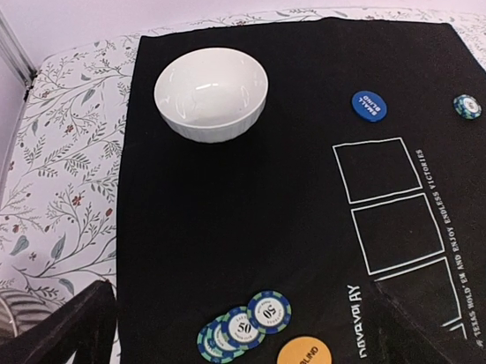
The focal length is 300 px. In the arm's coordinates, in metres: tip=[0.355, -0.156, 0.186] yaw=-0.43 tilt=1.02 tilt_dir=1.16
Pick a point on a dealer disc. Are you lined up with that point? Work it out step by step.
Dealer disc: pixel (270, 313)
Where the gripper would land if it went straight down: (244, 313)
Offset right in the picture ≈ 0.023 m
Offset up in the picture ≈ 0.000 m
Picture right, in the arm's axes = (cos(yaw), sin(yaw)) = (cos(-0.43), sin(-0.43)) = (0.909, -0.417)
Picture up, in the arm's axes = (-sin(yaw), cos(yaw)) = (0.417, 0.909)
Move = offset right × picture right + offset up × picture up = 0.023 × (0.909, -0.417) + 0.000 × (0.417, 0.909) = (0.021, -0.010) m
Goal = tip + move = (0.355, -0.156) + (0.021, -0.010) = (0.376, -0.166) m
Distance to move = √(0.021² + (-0.010)²) = 0.023 m
Lined up (within 0.02 m)? 0.023 ≥ 0.02, so no
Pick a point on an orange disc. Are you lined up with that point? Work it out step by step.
Orange disc: pixel (305, 350)
Where the gripper would land if it went straight down: (244, 313)
Offset right in the picture ≈ 0.054 m
Offset up in the picture ≈ -0.037 m
Picture right, in the arm's axes = (cos(yaw), sin(yaw)) = (cos(-0.43), sin(-0.43)) = (0.909, -0.417)
Picture up, in the arm's axes = (-sin(yaw), cos(yaw)) = (0.417, 0.909)
Move = offset right × picture right + offset up × picture up = 0.054 × (0.909, -0.417) + (-0.037) × (0.417, 0.909) = (0.034, -0.056) m
Goal = tip + move = (0.355, -0.156) + (0.034, -0.056) = (0.389, -0.212) m
Distance to move = √(0.034² + (-0.056)²) = 0.066 m
Lined up (within 0.02 m)? 0.066 ≥ 0.02, so no
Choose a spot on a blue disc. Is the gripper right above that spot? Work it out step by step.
Blue disc: pixel (370, 106)
Where the gripper would land if it went straight down: (244, 313)
Offset right in the picture ≈ 0.164 m
Offset up in the picture ≈ 0.234 m
Picture right, in the arm's axes = (cos(yaw), sin(yaw)) = (cos(-0.43), sin(-0.43)) = (0.909, -0.417)
Picture up, in the arm's axes = (-sin(yaw), cos(yaw)) = (0.417, 0.909)
Move = offset right × picture right + offset up × picture up = 0.164 × (0.909, -0.417) + 0.234 × (0.417, 0.909) = (0.247, 0.144) m
Goal = tip + move = (0.355, -0.156) + (0.247, 0.144) = (0.602, -0.012) m
Distance to move = √(0.247² + 0.144²) = 0.286 m
Lined up (within 0.02 m)? 0.286 ≥ 0.02, so no
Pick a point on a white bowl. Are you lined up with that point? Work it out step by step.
White bowl: pixel (211, 91)
Where the gripper would land if it went straight down: (244, 313)
Offset right in the picture ≈ -0.037 m
Offset up in the picture ≈ 0.241 m
Picture right, in the arm's axes = (cos(yaw), sin(yaw)) = (cos(-0.43), sin(-0.43)) = (0.909, -0.417)
Picture up, in the arm's axes = (-sin(yaw), cos(yaw)) = (0.417, 0.909)
Move = offset right × picture right + offset up × picture up = -0.037 × (0.909, -0.417) + 0.241 × (0.417, 0.909) = (0.067, 0.234) m
Goal = tip + move = (0.355, -0.156) + (0.067, 0.234) = (0.422, 0.078) m
Distance to move = √(0.067² + 0.234²) = 0.243 m
Lined up (within 0.02 m)? 0.243 ≥ 0.02, so no
